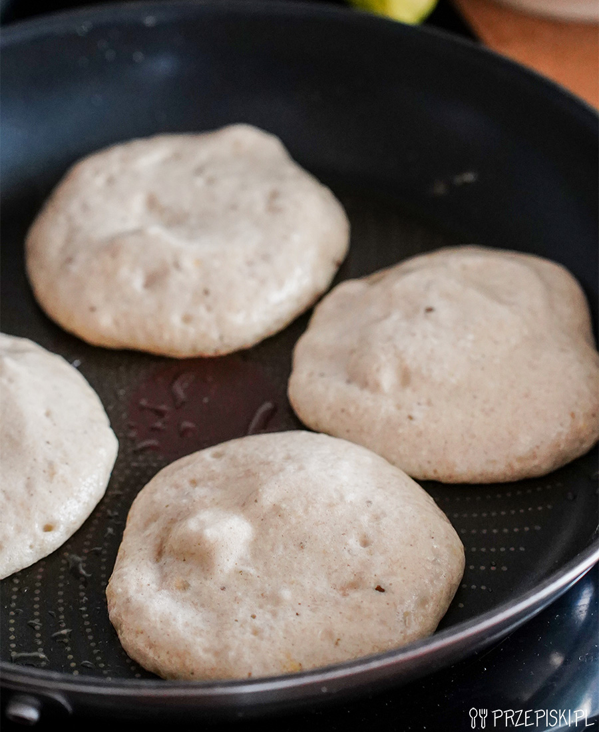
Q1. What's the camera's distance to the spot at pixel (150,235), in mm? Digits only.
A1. 453

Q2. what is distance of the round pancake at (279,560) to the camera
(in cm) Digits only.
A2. 36.5

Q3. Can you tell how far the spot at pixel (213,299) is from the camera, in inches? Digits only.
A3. 17.4

